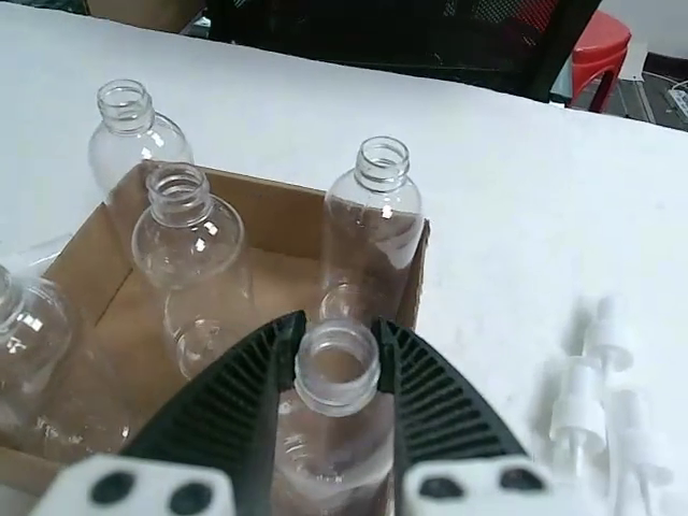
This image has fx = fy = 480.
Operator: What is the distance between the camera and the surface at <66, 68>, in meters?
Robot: Depth: 0.415 m.
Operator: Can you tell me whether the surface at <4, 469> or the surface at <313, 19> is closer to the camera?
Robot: the surface at <4, 469>
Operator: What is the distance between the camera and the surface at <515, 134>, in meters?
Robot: Maybe 0.416 m.
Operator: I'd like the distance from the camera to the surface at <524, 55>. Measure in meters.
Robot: Estimated at 0.588 m.
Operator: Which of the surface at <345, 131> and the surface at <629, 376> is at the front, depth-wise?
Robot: The surface at <629, 376> is nearer.
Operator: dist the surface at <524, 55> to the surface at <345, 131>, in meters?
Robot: About 0.319 m, straight-line.
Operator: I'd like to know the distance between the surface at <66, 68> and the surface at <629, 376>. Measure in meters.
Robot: Estimated: 0.480 m.
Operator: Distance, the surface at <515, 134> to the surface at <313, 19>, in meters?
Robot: Roughly 0.341 m in a straight line.
